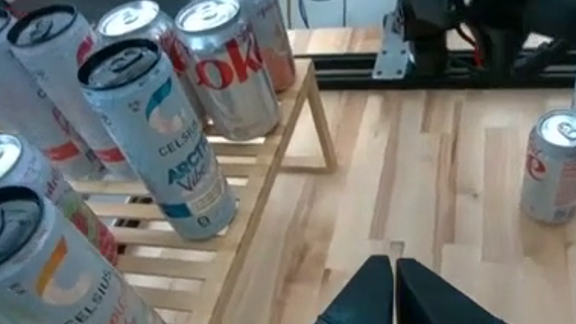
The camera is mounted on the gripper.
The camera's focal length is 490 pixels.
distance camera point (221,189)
approx. 39.6 centimeters
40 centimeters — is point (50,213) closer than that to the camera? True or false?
true
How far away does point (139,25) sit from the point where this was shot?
approx. 43.8 centimeters
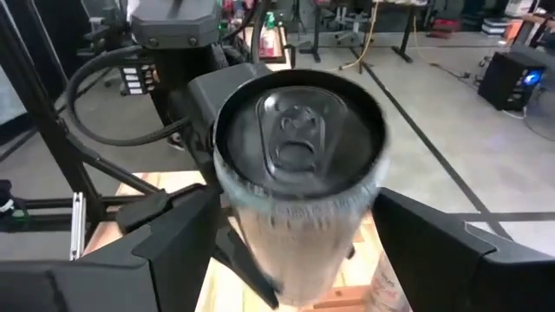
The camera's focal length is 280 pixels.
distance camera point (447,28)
approx. 484.9 centimeters
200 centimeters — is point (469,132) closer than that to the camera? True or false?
false
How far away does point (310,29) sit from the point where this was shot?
approx. 480.4 centimeters
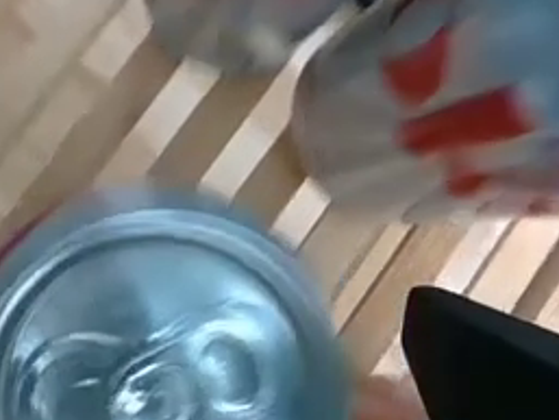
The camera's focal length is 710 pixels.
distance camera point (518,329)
approx. 9.7 centimeters
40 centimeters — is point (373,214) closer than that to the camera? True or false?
true
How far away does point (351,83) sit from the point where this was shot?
approx. 18.0 centimeters
